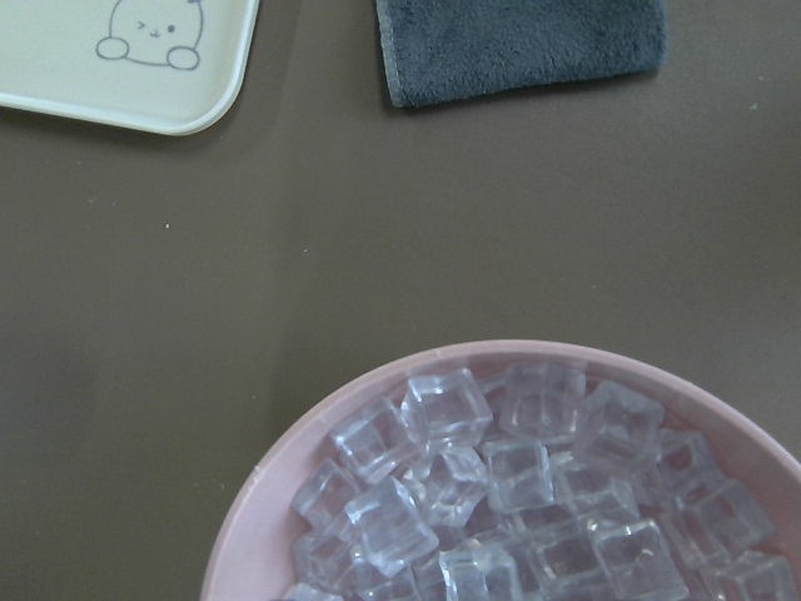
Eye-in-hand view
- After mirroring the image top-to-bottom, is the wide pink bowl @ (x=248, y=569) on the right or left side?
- Left
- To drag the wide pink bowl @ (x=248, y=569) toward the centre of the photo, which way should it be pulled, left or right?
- Right
